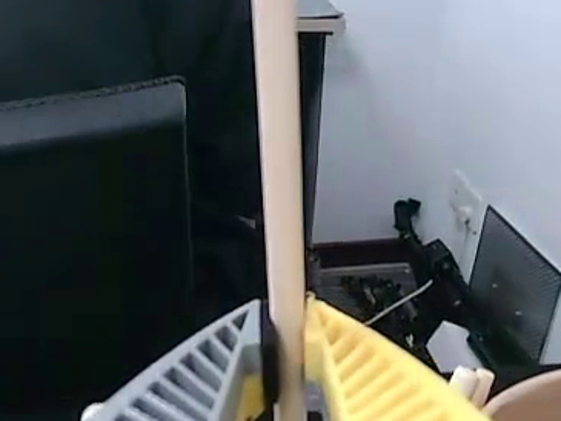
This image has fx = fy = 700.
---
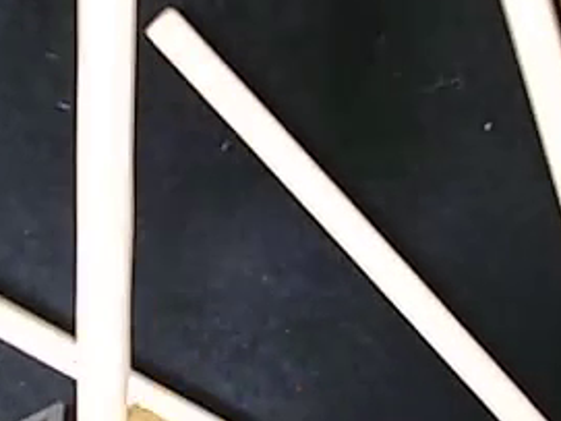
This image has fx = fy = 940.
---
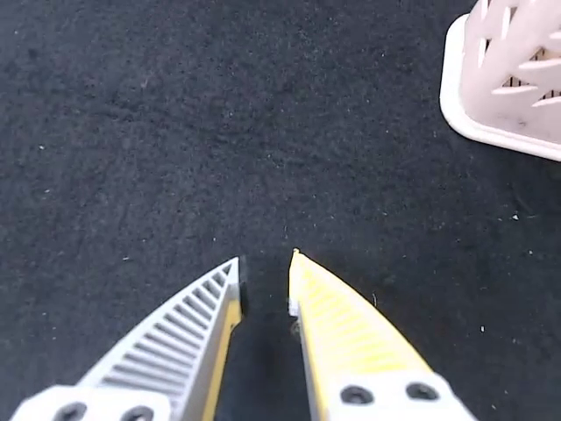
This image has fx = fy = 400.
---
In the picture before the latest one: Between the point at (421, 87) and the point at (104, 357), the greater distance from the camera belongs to the point at (421, 87).
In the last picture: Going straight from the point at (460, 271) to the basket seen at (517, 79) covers 0.08 metres.
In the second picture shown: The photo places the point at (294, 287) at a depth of 0.16 metres.
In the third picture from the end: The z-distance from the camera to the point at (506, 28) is 1.16 metres.
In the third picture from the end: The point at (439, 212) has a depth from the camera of 1.50 metres.
